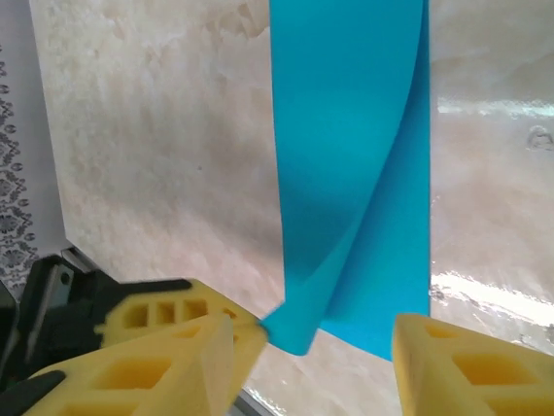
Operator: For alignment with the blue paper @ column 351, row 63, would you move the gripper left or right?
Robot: right
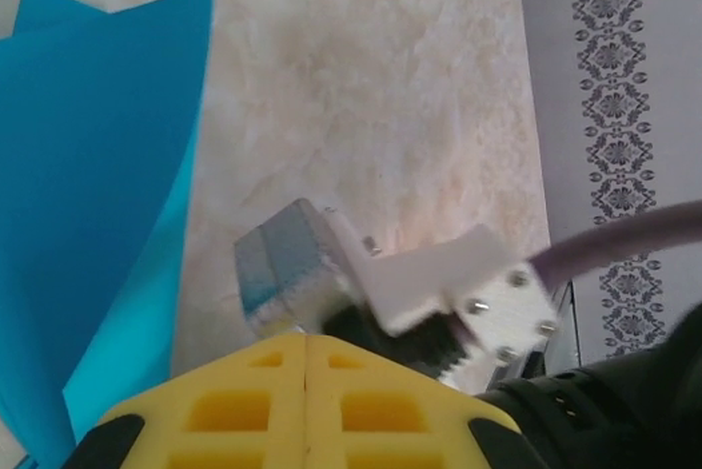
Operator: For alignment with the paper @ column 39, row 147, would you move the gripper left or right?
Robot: left
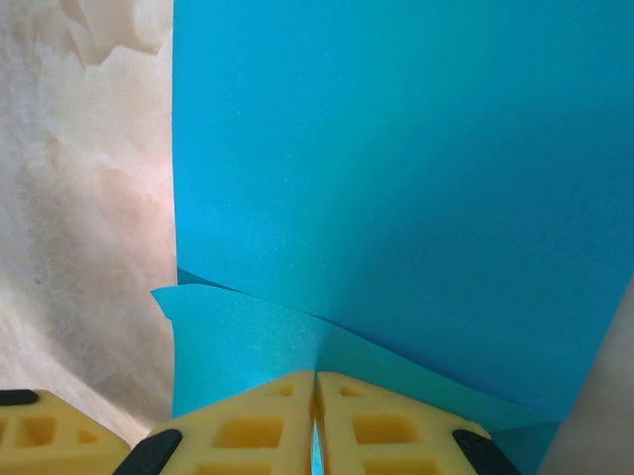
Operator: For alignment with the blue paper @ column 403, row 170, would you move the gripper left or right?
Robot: right
